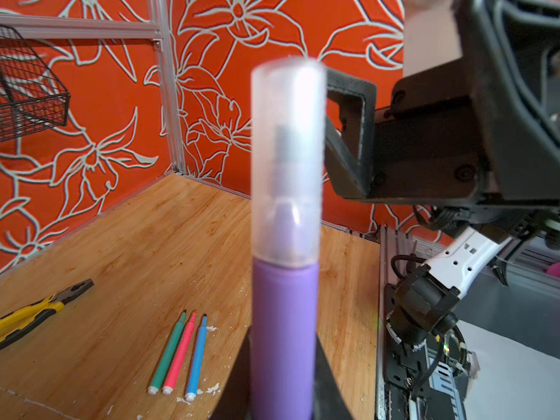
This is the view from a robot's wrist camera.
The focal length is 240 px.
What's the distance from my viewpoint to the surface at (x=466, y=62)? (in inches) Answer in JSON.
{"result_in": 2.5}

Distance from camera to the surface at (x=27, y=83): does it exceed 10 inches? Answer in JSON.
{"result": true}

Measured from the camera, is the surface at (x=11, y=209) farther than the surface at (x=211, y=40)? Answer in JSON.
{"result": false}

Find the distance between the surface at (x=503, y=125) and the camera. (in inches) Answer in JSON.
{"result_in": 2.8}

